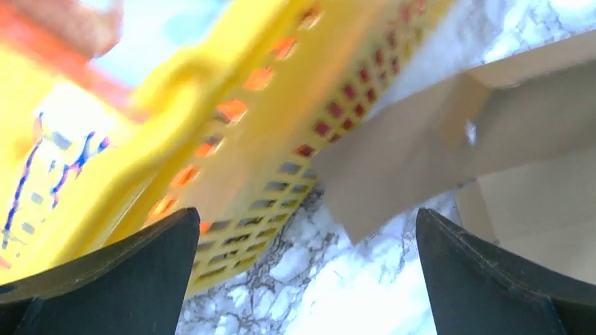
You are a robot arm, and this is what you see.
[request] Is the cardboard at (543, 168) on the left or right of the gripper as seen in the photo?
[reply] right
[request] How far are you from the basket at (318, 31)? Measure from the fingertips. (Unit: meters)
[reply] 0.08 m
